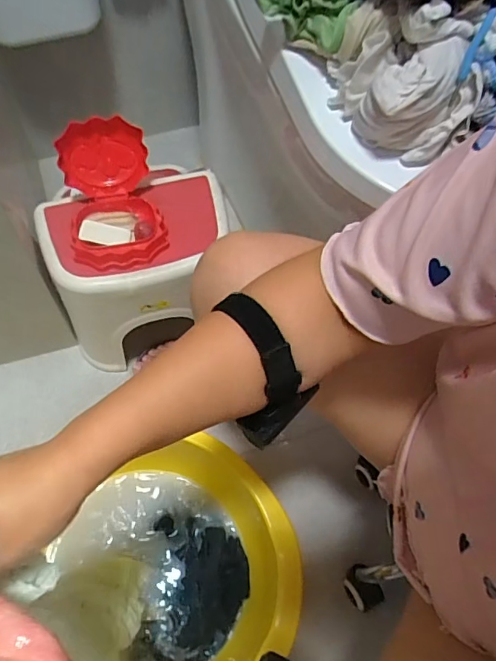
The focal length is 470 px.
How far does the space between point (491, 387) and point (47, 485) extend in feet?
0.90

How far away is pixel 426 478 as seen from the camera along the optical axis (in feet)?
1.30

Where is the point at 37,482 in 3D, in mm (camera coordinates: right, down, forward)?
(-122, 88, 256)

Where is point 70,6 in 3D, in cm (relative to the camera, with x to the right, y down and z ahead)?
(-28.0, -50.2, 79.3)

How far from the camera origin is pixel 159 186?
74.1 centimetres

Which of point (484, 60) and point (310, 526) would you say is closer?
point (484, 60)

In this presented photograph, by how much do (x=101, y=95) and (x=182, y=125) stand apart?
0.21 metres

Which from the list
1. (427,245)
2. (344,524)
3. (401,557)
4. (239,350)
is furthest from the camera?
(344,524)

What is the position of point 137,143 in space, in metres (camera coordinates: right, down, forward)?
(-0.155, -0.255, 0.685)

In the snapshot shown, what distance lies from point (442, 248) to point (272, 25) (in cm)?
41.3

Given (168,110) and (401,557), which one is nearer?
(401,557)

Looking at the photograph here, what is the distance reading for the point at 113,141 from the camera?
68.3 cm

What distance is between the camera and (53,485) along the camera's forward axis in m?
0.26

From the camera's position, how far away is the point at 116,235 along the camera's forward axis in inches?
26.15

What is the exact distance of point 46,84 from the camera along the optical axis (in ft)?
2.97

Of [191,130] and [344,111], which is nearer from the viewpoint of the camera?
[344,111]

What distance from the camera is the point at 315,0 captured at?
1.672ft

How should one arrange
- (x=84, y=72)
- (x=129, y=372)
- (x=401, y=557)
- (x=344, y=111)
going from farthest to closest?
(x=84, y=72), (x=129, y=372), (x=344, y=111), (x=401, y=557)

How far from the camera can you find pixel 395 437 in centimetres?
47.0

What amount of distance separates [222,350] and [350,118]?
1.036 ft

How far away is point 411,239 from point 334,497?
22.99 inches

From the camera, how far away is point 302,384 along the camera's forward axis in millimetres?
343

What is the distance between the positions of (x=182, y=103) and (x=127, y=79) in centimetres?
14.9
